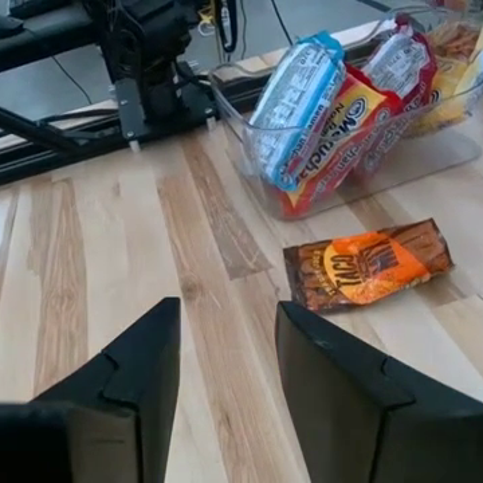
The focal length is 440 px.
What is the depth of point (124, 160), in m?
0.578
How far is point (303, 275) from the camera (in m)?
0.368
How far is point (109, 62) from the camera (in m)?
0.558
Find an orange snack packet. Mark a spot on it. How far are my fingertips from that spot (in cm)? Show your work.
Where the fingertips would meet: at (231, 317), depth ≈ 10.9 cm
Orange snack packet: at (348, 270), depth ≈ 35.9 cm
Ahead = object depth - fingertip depth = 35.9 - 10.9 = 25.0 cm
Right of the fingertips ≈ 12.1 cm
Down from the fingertips ≈ 0.3 cm
Straight-line distance = √(ahead² + right² + down²) = √(25.0² + 12.1² + 0.3²) = 27.8 cm
